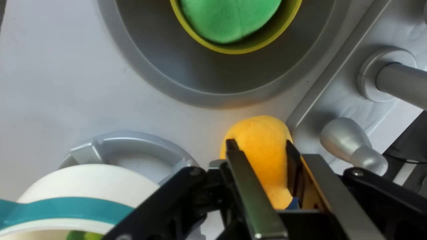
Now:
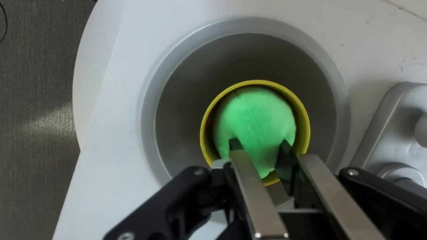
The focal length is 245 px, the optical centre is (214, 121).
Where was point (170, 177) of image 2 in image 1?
[129, 38]
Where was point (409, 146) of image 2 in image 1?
[412, 27]
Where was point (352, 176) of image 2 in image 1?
on the gripper
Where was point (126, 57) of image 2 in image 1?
out of view
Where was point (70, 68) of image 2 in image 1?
out of view
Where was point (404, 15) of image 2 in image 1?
out of view
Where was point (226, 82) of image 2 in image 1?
out of view
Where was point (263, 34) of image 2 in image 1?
out of view
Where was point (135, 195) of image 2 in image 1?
[87, 56]
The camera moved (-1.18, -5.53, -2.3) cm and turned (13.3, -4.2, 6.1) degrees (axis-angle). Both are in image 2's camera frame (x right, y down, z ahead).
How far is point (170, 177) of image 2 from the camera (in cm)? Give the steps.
Same point in image 1: (129, 38)
Lens distortion: small
With the camera's turn undone = (129, 38) rotated by (-13.3, 4.2, -6.1) degrees = (147, 107)
Shift in y = 107 - 177 = -70 px
Pixels from centre = 107 - 121 = -14 px
Depth = (focal length × move down - pixels from centre × move ahead) / shift = (245 × (-5.53) - (-14) × (-2.3)) / (-70) = (-1354.85 - 32.2) / (-70) = -1387.05 / (-70) = 19.8 cm
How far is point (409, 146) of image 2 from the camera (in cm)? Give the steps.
Same point in image 1: (412, 27)
Lens distortion: small
With the camera's turn undone = (412, 27) rotated by (-13.3, 4.2, -6.1) degrees = (420, 63)
Shift in y = 63 - 146 = -83 px
Pixels from centre = 63 - 121 = -58 px
Depth = (focal length × move down - pixels from centre × move ahead) / shift = (245 × (-5.53) - (-58) × (-2.3)) / (-83) = (-1354.85 - 133.4) / (-83) = -1488.25 / (-83) = 17.9 cm
